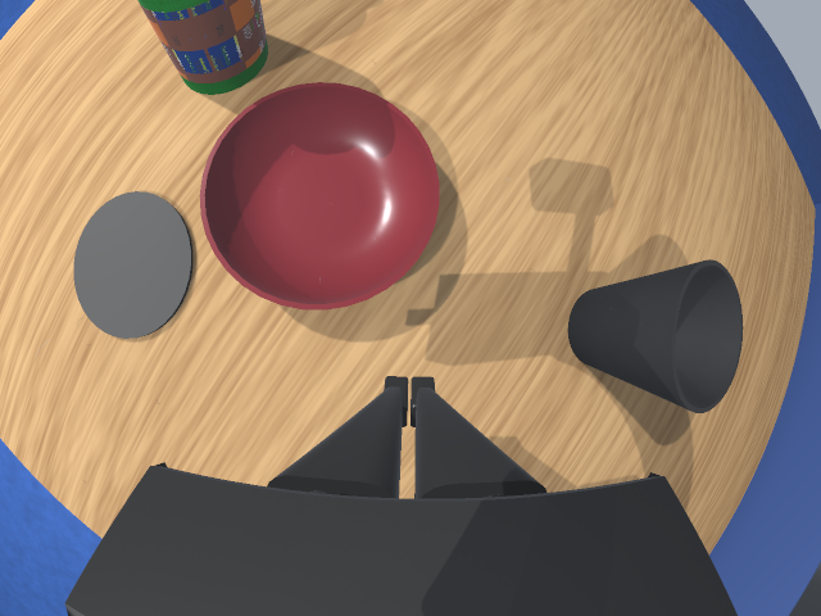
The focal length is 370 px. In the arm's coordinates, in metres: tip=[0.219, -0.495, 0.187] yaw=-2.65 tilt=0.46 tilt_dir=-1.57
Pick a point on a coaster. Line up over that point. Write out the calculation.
Coaster: at (134, 265)
Going straight down, the gripper lands at: (374, 352)
Offset right in the image ≈ -0.155 m
Offset up in the image ≈ 0.052 m
Image right, in the arm's axes = (cos(yaw), sin(yaw)) = (cos(-2.65), sin(-2.65)) = (-0.882, -0.472)
Image up, in the arm's axes = (-sin(yaw), cos(yaw)) = (0.472, -0.882)
Move = offset right * image right + offset up * image up = -0.155 * (-0.882, -0.472) + 0.052 * (0.472, -0.882) = (0.161, 0.027) m
Target = tip + move = (0.219, -0.495) + (0.161, 0.027) = (0.380, -0.468) m
Distance to move = sqrt(0.161^2 + 0.027^2) = 0.163 m
Already lined up (within 0.02 m)? 0.163 >= 0.02, so no
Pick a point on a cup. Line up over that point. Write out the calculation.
Cup: at (645, 333)
Going straight down, the gripper lands at: (374, 352)
Offset right in the image ≈ 0.129 m
Offset up in the image ≈ 0.016 m
Image right, in the arm's axes = (cos(yaw), sin(yaw)) = (cos(-2.65), sin(-2.65)) = (-0.882, -0.472)
Image up, in the arm's axes = (-sin(yaw), cos(yaw)) = (0.472, -0.882)
Move = offset right * image right + offset up * image up = 0.129 * (-0.882, -0.472) + 0.016 * (0.472, -0.882) = (-0.106, -0.075) m
Target = tip + move = (0.219, -0.495) + (-0.106, -0.075) = (0.113, -0.570) m
Distance to move = sqrt((-0.106)^2 + (-0.075)^2) = 0.130 m
Already lined up (within 0.02 m)? 0.130 >= 0.02, so no
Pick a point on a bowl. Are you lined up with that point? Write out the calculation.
Bowl: at (320, 196)
Going straight down, the gripper lands at: (374, 352)
Offset right in the image ≈ -0.035 m
Offset up in the image ≈ 0.094 m
Image right, in the arm's axes = (cos(yaw), sin(yaw)) = (cos(-2.65), sin(-2.65)) = (-0.882, -0.472)
Image up, in the arm's axes = (-sin(yaw), cos(yaw)) = (0.472, -0.882)
Move = offset right * image right + offset up * image up = -0.035 * (-0.882, -0.472) + 0.094 * (0.472, -0.882) = (0.075, -0.066) m
Target = tip + move = (0.219, -0.495) + (0.075, -0.066) = (0.294, -0.561) m
Distance to move = sqrt(0.075^2 + (-0.066)^2) = 0.100 m
Lined up (within 0.02 m)? 0.100 >= 0.02, so no
